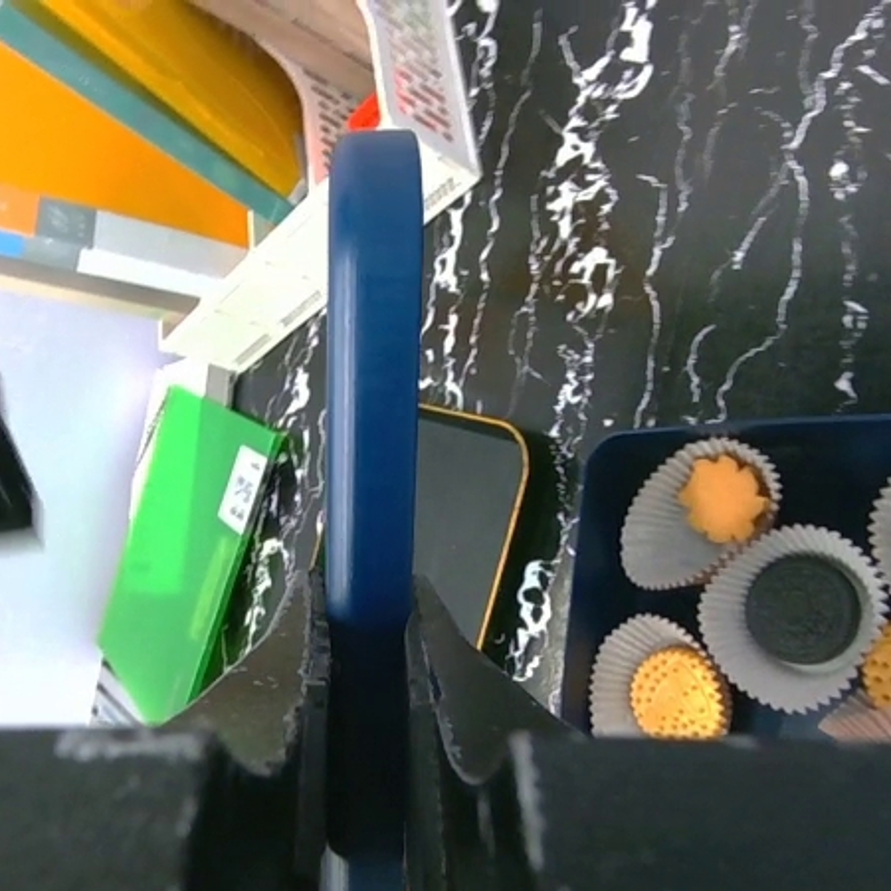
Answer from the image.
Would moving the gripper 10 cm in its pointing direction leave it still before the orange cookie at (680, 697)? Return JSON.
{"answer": false}

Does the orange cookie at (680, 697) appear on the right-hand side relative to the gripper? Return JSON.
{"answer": true}

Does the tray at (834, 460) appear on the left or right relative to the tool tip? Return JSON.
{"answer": "right"}

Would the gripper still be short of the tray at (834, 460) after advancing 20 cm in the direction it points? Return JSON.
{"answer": false}

